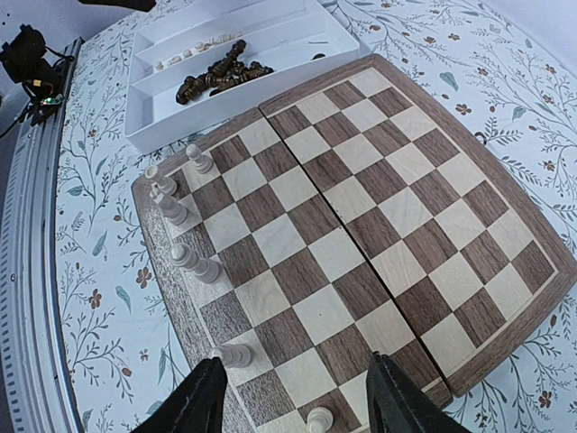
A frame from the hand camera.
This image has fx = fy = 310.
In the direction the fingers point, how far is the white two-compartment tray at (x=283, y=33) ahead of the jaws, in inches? 13.4
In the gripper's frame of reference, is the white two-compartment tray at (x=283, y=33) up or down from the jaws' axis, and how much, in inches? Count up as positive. 5.8
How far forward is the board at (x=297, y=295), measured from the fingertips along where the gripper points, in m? 0.094
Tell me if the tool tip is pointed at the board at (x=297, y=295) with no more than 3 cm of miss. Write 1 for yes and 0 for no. 0
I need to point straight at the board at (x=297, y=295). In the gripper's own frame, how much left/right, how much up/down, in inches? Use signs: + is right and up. 0.2, -1.8
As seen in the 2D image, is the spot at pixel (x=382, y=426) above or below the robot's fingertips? below
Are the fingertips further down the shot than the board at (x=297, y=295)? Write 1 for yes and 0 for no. 1
